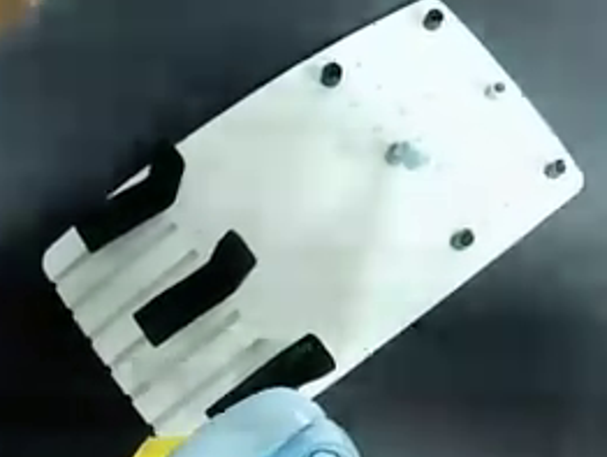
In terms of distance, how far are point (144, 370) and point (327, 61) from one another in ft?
0.677

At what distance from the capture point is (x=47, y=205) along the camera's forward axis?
0.276 meters

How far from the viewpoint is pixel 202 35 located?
0.298m

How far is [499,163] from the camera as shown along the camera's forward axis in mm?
277

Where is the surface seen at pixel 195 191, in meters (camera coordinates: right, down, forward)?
(-0.060, -0.022, 0.270)

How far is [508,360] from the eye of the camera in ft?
0.850

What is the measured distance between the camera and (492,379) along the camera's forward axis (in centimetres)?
25.7

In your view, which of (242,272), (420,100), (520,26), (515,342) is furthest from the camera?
(520,26)

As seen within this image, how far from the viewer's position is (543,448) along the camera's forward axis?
249 mm

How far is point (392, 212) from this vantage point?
26.9 centimetres

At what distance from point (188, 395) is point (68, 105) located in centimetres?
20.0

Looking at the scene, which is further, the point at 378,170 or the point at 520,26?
the point at 520,26

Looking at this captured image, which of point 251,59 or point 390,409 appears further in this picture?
point 251,59

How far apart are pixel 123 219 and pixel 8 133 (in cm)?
13.0

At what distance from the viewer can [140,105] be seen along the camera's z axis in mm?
288

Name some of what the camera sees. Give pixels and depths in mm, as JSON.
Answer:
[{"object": "white plate", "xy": [330, 196], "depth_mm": 270}]

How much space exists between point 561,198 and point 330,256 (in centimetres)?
14.8

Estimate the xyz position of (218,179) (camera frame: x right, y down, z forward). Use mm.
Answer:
(-47, -28, 271)
